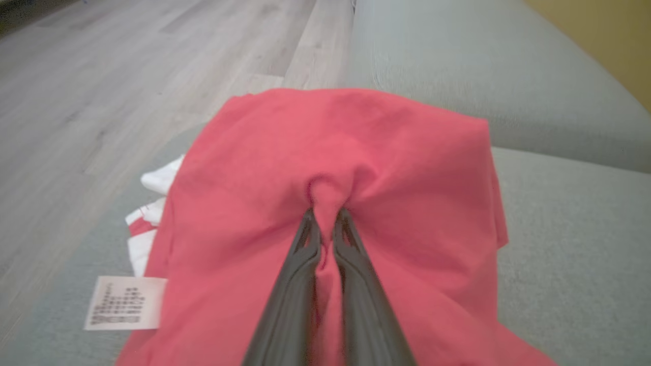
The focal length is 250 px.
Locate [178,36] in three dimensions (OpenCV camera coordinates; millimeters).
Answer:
(-734, -786, 1203)

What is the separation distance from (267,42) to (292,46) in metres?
0.125

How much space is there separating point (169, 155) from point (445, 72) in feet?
1.393

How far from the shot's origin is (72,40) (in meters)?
1.144

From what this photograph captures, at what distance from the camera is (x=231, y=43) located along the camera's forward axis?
119.1 centimetres

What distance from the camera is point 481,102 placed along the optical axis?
1.252ft

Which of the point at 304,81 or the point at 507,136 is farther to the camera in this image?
the point at 304,81

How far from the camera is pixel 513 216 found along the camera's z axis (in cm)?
20.8

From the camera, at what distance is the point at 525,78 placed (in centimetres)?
40.8

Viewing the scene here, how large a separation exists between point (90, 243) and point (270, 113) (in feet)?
0.611

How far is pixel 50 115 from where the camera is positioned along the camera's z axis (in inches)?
32.37

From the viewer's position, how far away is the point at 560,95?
395 millimetres

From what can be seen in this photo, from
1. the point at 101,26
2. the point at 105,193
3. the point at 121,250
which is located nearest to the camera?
the point at 121,250

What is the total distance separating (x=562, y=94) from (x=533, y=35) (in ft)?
0.748

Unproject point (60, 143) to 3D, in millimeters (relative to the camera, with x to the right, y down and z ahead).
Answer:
(-840, -161, 747)

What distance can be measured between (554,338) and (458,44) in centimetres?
49.5

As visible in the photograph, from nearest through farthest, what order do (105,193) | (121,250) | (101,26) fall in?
(121,250) → (105,193) → (101,26)

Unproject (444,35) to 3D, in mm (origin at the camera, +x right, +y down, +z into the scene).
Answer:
(234, -314, 480)

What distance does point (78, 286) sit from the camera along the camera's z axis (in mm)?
167

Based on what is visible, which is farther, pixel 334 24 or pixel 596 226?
pixel 334 24

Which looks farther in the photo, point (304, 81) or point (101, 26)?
point (101, 26)

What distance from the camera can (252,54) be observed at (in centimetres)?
113.1

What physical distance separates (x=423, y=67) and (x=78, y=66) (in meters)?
1.403
